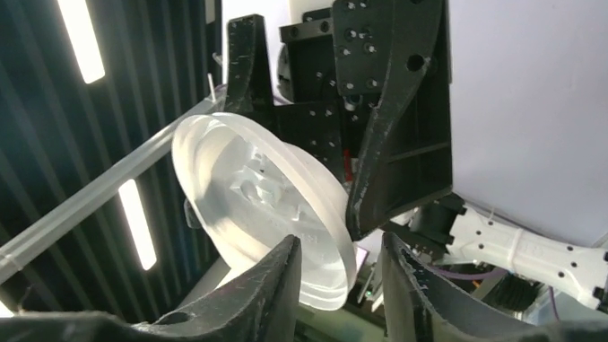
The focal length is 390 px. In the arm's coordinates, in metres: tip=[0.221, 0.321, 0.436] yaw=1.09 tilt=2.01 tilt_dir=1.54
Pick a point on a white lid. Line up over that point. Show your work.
White lid: pixel (263, 191)
Going straight down, the gripper lands at: (341, 239)
Offset right in the image ≈ 0.004 m
Offset up in the image ≈ 0.011 m
Image right, in the arm's axes = (cos(yaw), sin(yaw)) = (cos(1.09), sin(1.09)) = (0.462, 0.887)
Image up, in the arm's axes = (-sin(yaw), cos(yaw)) = (-0.887, 0.462)
Move = offset right × image right + offset up × image up = 0.004 × (0.462, 0.887) + 0.011 × (-0.887, 0.462) = (-0.008, 0.009) m
Target = tip + move = (0.221, 0.321) + (-0.008, 0.009) = (0.213, 0.330) m
Length of the move = √((-0.008)² + 0.009²) = 0.012 m
Already lined up (within 0.02 m)? 0.012 < 0.02, so yes
